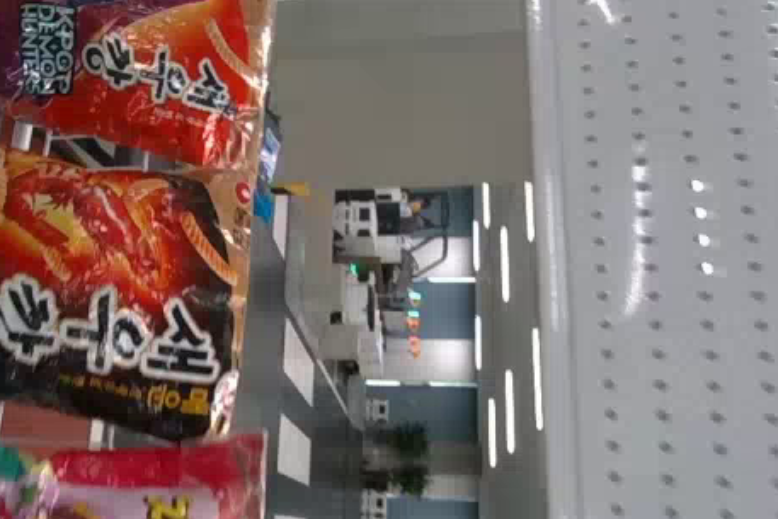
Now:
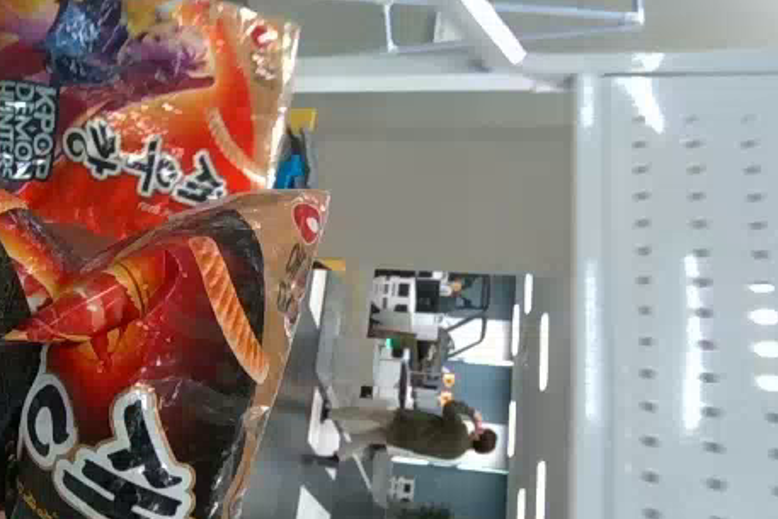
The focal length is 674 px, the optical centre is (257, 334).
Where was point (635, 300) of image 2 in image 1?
[585, 156]
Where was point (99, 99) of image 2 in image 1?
[111, 16]
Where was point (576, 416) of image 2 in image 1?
[542, 255]
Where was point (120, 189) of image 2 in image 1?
[136, 98]
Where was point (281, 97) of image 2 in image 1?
[268, 8]
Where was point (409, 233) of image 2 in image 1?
[369, 152]
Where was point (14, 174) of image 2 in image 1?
[41, 90]
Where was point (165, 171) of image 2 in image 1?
[175, 78]
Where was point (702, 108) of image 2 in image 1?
out of view
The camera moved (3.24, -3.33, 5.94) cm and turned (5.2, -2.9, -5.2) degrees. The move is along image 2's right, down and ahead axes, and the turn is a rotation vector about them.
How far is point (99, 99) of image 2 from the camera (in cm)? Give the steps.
In image 1: (111, 16)
Lens distortion: small
Corrected for the turn = (111, 16) rotated by (-5.2, 2.9, 5.2) degrees = (176, 80)
Shift in x = 176 − 99 = 77 px
Pixels from centre = 176 − 257 = -81 px
Depth = (focal length × move right − pixels from centre × move ahead) ÷ shift = (674 × 3.24 − (-81) × 5.94) ÷ 77 = (2183.76 − (-481.14)) ÷ 77 = 2664.9 ÷ 77 = 34.6 cm
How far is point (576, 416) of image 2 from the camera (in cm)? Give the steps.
In image 1: (542, 255)
Lens distortion: small
Corrected for the turn = (542, 255) rotated by (-5.2, 2.9, 5.2) degrees = (585, 343)
Shift in y = 343 − 416 = -73 px
Pixels from centre = 343 − 334 = 9 px
Depth = (focal length × move down − pixels from centre × move ahead) ÷ shift = (674 × (-3.33) − 9 × 5.94) ÷ (-73) = (-2244.42 − 53.46) ÷ (-73) = -2297.88 ÷ (-73) = 31.5 cm
